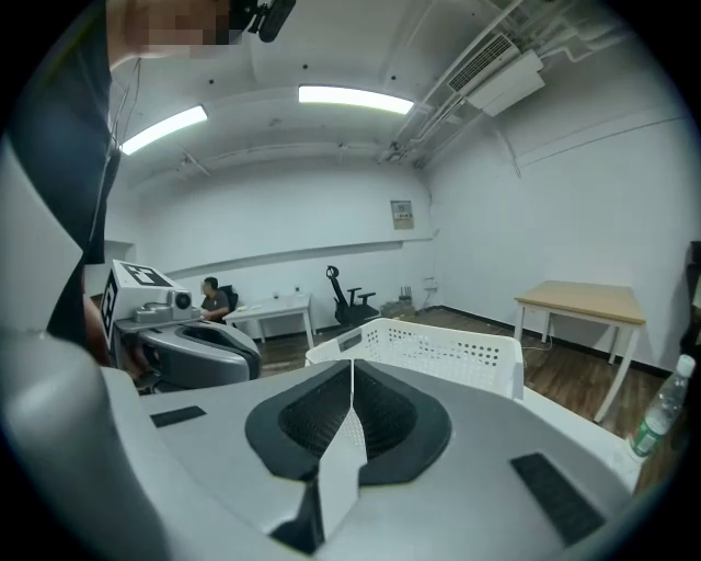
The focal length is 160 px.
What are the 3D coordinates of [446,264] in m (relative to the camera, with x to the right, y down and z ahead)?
(1.811, -0.295, 2.913)

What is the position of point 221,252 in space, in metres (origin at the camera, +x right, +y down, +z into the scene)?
(-2.111, -0.447, 2.272)

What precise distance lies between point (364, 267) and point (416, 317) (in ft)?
4.457

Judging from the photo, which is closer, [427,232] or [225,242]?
[225,242]

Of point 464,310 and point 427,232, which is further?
point 427,232

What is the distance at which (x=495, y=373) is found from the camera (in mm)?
252

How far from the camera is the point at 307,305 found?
1825 millimetres

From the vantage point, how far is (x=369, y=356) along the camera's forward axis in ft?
1.446

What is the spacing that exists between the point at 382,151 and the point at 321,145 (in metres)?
1.064

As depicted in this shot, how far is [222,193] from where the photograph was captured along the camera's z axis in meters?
2.181

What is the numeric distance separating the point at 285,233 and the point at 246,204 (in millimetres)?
837

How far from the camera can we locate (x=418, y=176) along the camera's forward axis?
2.946 metres

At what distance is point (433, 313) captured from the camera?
299.5 centimetres

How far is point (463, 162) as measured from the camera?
6.690 ft

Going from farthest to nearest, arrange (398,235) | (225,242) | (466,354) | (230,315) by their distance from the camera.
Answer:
(398,235), (225,242), (230,315), (466,354)

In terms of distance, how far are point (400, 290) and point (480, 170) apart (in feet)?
7.944

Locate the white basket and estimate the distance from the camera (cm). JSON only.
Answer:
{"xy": [437, 351], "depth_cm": 35.5}

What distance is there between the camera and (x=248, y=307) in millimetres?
2011
